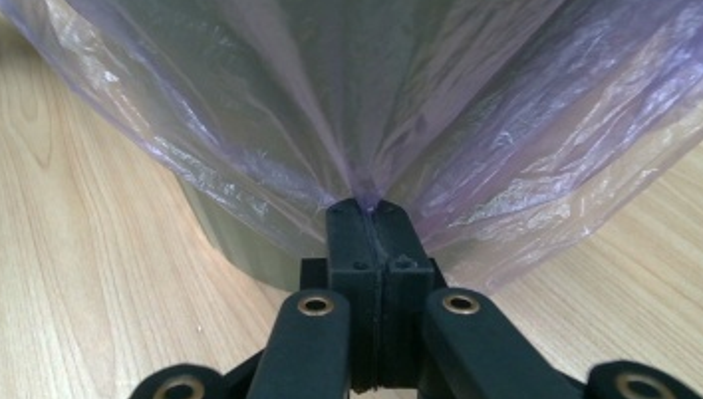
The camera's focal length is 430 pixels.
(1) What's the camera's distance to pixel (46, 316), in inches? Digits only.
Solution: 6.8
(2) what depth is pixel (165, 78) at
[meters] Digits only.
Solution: 0.095
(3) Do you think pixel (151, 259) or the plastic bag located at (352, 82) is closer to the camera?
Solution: plastic bag located at (352, 82)
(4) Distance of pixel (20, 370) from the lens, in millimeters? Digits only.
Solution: 157
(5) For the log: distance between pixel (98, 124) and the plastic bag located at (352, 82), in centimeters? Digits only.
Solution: 23.0
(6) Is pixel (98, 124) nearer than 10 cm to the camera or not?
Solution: Nope
